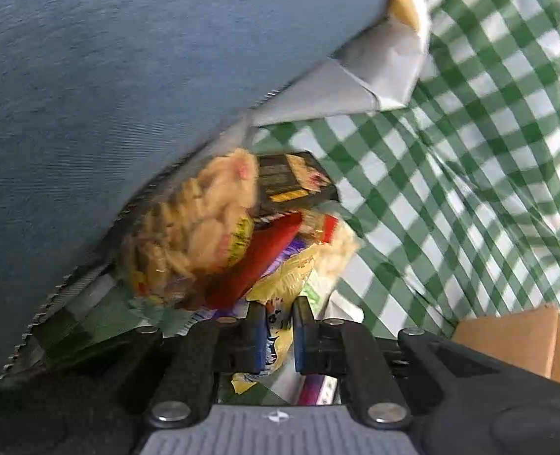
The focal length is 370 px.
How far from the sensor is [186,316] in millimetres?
212

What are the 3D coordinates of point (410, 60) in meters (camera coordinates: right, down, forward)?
(0.130, -0.165, 0.323)

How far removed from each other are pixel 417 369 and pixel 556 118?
468 millimetres

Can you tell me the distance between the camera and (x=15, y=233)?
0.279ft

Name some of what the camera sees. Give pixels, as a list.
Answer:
- long yellow snack bar [279,299]

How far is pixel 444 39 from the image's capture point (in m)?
0.388

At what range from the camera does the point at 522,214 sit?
1.521ft

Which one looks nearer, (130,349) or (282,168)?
(130,349)

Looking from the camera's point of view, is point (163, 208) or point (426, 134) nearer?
point (163, 208)

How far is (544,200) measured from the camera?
43.7 cm

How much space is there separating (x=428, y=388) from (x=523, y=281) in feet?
1.879

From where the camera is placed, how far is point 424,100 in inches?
18.28

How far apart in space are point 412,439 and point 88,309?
17.4cm

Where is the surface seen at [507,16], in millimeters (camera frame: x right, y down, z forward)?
(279, -255, 329)

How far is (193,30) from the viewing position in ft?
0.377

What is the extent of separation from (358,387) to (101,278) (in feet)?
0.528

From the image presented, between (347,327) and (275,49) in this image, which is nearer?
(347,327)

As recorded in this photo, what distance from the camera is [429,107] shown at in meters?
0.468
